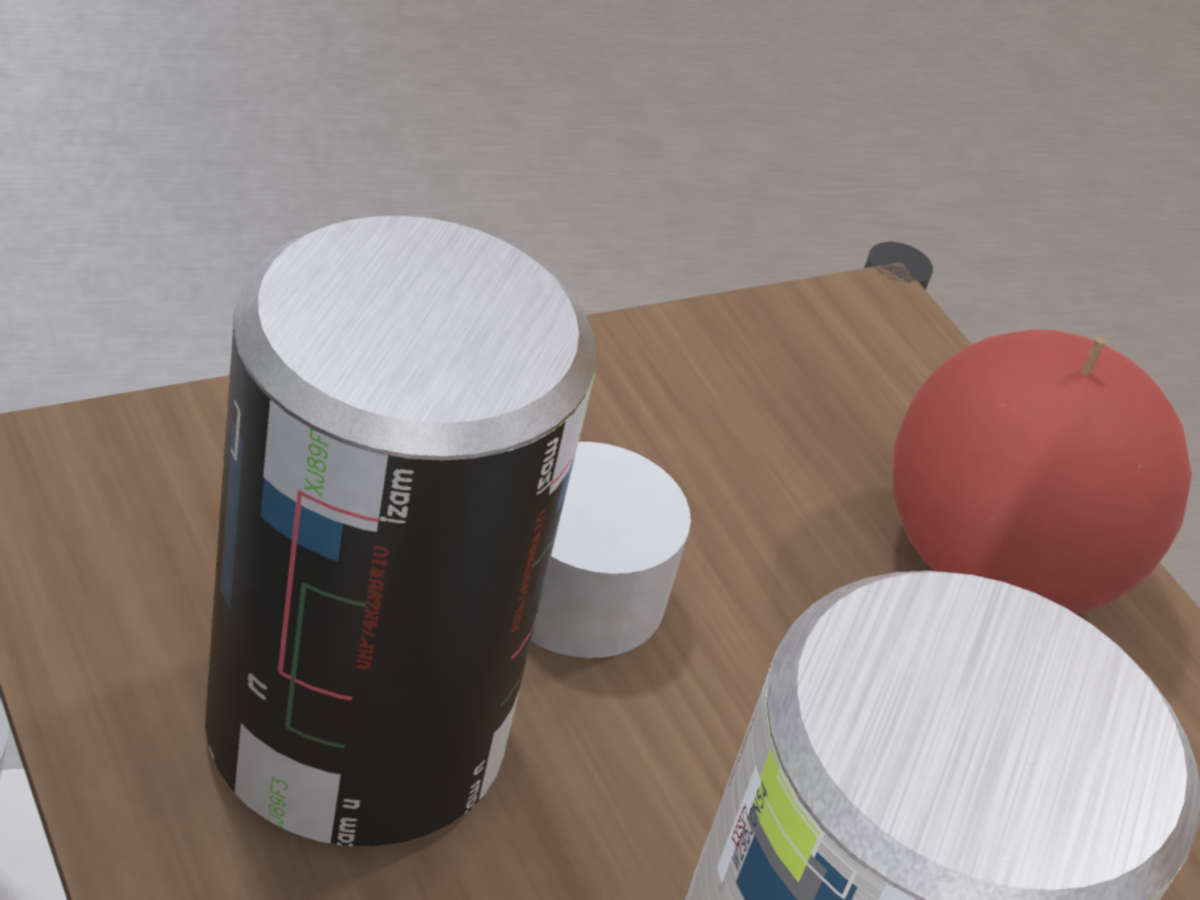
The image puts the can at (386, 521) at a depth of 13.4 inches.
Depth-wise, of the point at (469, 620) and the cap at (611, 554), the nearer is the point at (469, 620).
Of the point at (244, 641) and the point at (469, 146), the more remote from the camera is the point at (469, 146).
